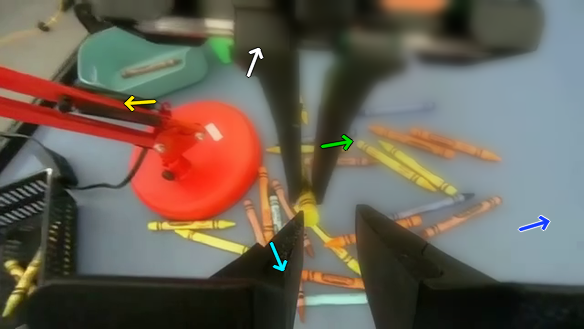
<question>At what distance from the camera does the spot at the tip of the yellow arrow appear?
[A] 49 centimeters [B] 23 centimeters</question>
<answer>[B]</answer>
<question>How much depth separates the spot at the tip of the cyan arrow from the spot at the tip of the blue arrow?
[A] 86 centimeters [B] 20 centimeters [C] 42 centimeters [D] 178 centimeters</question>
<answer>[B]</answer>
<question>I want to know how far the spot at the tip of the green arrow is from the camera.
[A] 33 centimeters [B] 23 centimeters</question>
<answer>[A]</answer>
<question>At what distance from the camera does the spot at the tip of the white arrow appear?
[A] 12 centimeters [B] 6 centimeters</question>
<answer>[A]</answer>
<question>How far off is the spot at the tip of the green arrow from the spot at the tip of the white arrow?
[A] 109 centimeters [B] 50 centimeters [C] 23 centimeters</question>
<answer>[C]</answer>
